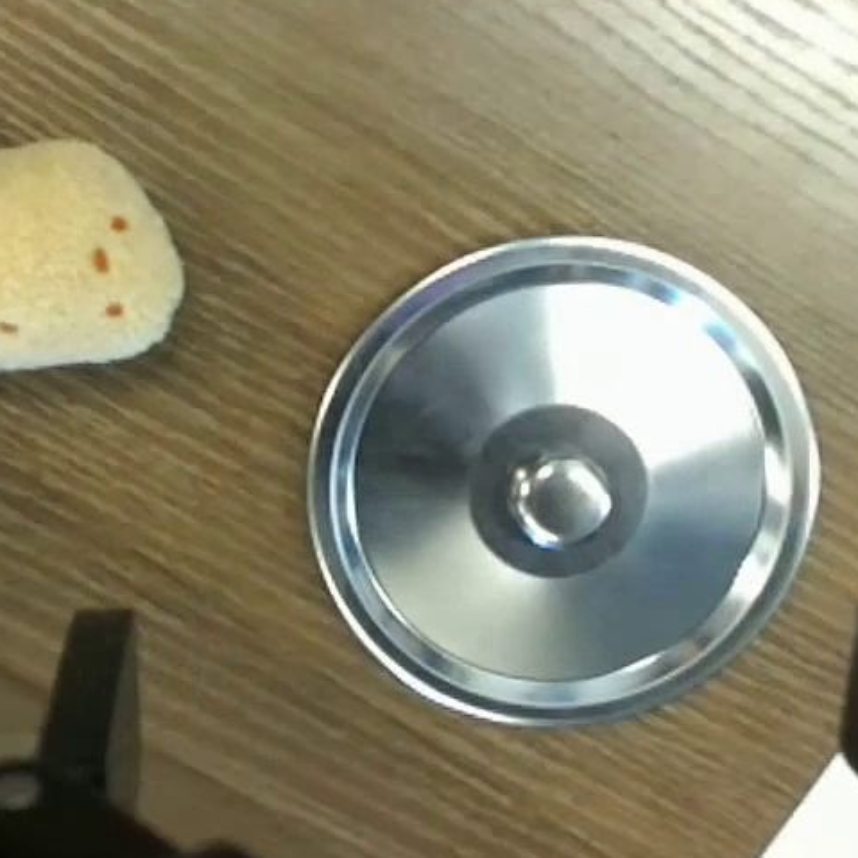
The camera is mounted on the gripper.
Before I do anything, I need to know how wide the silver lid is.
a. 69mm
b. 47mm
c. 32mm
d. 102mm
d
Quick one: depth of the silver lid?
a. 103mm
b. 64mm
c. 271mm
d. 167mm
c
